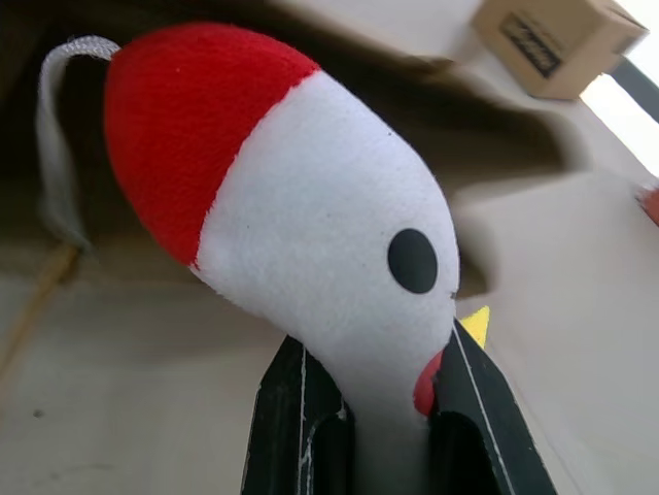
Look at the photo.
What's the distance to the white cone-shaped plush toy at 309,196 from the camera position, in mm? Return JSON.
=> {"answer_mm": 59}
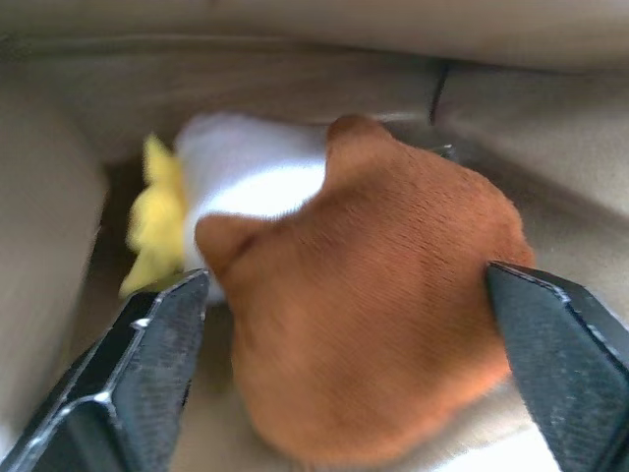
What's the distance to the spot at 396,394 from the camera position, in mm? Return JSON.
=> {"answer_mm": 100}
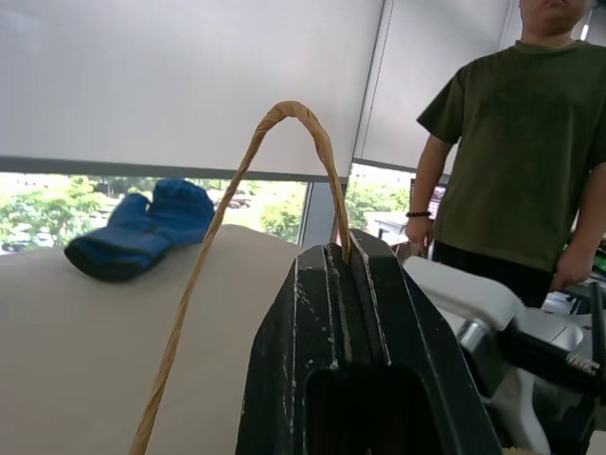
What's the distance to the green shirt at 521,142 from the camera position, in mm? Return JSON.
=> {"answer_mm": 931}
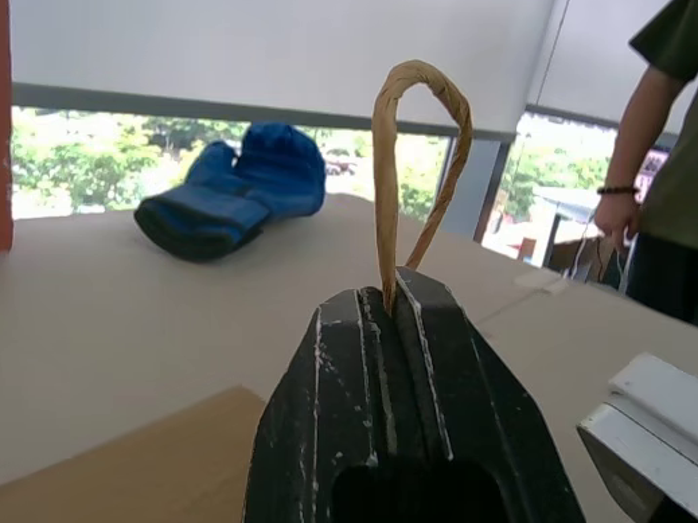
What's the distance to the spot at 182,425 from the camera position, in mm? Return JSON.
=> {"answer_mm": 290}
